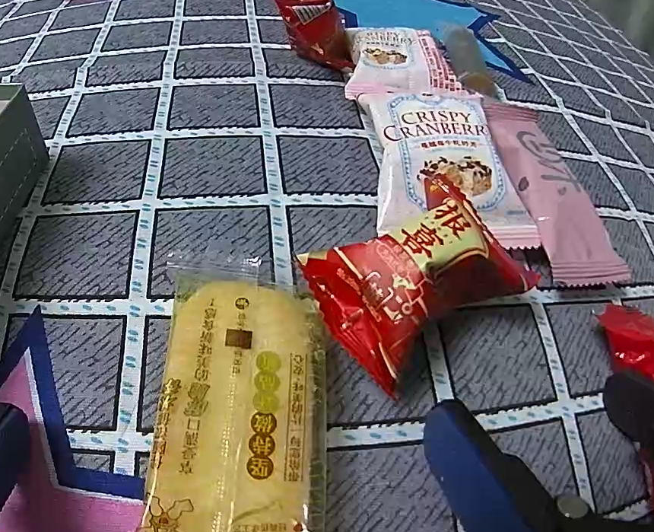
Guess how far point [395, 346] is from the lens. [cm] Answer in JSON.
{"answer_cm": 11.0}
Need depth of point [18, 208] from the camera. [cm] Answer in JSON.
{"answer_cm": 13.5}
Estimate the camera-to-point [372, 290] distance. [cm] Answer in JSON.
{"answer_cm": 11.4}
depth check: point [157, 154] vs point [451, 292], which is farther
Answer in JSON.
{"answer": "point [157, 154]"}
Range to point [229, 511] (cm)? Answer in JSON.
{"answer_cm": 8.6}
